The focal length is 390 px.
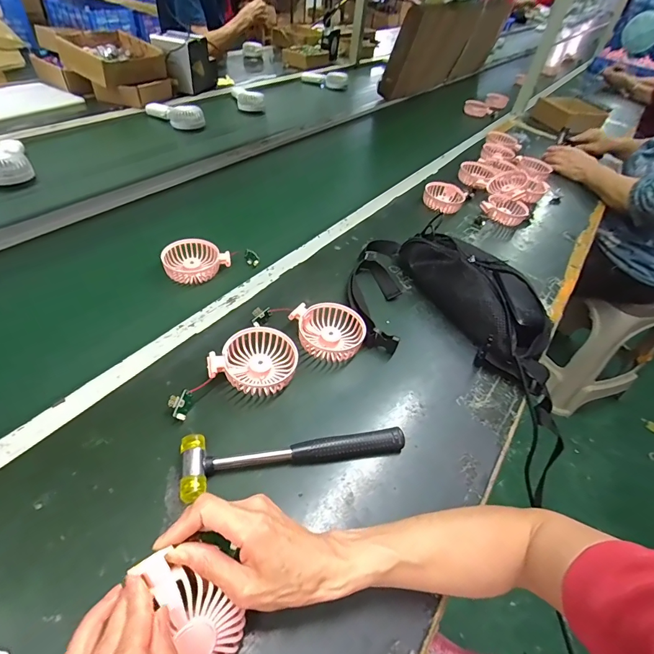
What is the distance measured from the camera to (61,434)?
0.408m

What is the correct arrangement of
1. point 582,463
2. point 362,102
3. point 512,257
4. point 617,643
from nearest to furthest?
point 617,643
point 512,257
point 582,463
point 362,102

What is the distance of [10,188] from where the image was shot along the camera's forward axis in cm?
78.3

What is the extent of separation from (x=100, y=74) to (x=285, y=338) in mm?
1024

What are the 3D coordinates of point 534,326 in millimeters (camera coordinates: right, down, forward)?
(302, 0, 565)

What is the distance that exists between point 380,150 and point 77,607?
53.47 inches

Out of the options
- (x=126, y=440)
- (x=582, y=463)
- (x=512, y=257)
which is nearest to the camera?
(x=126, y=440)

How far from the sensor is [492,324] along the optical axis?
1.830 ft

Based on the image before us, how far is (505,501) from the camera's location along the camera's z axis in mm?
1158

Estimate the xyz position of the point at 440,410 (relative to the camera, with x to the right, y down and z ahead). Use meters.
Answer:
(0.146, 0.107, 0.497)

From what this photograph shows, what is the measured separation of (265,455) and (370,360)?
0.204m

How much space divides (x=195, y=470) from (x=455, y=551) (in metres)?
0.247

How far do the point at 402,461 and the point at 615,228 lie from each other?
1.035 meters

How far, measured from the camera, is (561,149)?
112.6 centimetres

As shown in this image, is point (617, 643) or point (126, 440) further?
point (126, 440)

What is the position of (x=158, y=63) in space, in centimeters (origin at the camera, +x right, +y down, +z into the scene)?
(-47.1, -73.7, 108.5)

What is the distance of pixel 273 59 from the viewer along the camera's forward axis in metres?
1.739

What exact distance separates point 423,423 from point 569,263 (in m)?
0.555

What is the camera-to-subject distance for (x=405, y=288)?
65.3 cm

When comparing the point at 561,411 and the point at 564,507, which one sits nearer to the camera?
the point at 564,507

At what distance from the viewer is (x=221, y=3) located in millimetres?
1501

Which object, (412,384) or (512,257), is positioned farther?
(512,257)

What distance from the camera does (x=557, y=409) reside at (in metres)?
1.399
